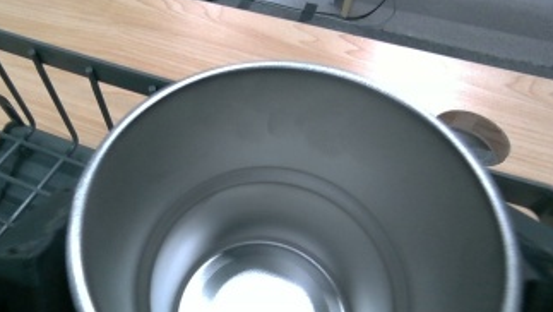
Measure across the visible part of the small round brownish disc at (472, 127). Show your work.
True size ~ 4.5 cm
Opposite edges: (455, 109), (503, 158)
Size in pixels = sqrt((503 - 455)**2 + (158 - 109)**2) = 69 px
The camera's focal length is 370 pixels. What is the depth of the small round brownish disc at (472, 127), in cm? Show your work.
Depth = focal length * true size / size in pixels = 370 * 4.5 / 69 = 24.1 cm
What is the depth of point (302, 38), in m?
0.31
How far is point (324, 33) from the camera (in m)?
0.32
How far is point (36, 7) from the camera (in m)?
0.34
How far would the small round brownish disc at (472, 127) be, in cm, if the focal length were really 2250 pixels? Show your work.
Depth = focal length * true size / size in pixels = 2250 * 4.5 / 69 = 146.7 cm
